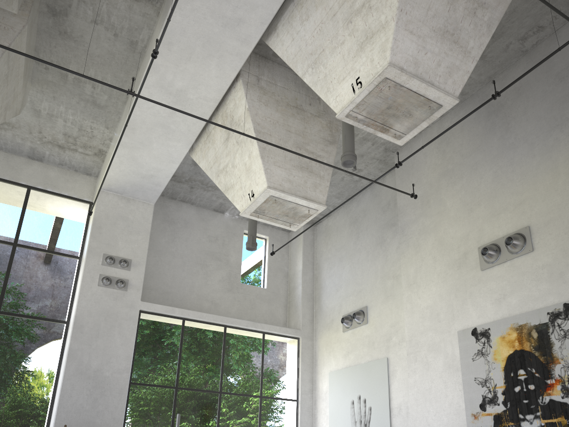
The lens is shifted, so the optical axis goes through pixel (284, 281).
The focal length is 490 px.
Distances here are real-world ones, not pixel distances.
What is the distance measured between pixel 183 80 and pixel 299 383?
8254 millimetres

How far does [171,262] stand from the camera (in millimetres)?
13450

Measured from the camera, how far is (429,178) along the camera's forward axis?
10.5 meters

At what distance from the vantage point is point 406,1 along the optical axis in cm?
566

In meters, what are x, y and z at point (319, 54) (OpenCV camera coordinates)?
(0.49, -3.21, 6.91)

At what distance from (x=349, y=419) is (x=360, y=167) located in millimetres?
6252

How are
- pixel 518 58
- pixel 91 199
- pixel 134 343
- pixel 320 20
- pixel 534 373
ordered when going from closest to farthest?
pixel 320 20 < pixel 534 373 < pixel 518 58 < pixel 134 343 < pixel 91 199

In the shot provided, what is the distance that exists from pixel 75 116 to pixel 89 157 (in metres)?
1.54

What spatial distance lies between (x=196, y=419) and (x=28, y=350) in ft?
32.7

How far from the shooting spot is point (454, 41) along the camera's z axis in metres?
6.06

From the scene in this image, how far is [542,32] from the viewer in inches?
332

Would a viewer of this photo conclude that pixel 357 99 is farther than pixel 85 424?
No

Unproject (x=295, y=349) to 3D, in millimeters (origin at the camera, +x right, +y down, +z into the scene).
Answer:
(819, 4926, 35084)

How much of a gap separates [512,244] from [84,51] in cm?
840

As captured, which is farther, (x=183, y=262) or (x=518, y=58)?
(x=183, y=262)

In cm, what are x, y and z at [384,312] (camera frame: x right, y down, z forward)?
(236, 74, 1157)

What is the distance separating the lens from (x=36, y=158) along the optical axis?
12367 mm

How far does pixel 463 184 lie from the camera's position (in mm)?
9556

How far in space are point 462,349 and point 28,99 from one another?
33.2ft

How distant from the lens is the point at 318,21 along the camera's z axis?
6.85 meters

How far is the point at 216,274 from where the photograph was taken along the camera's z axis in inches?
552

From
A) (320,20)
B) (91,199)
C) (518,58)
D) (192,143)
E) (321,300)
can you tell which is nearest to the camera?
(320,20)

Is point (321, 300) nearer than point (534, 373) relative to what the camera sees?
No
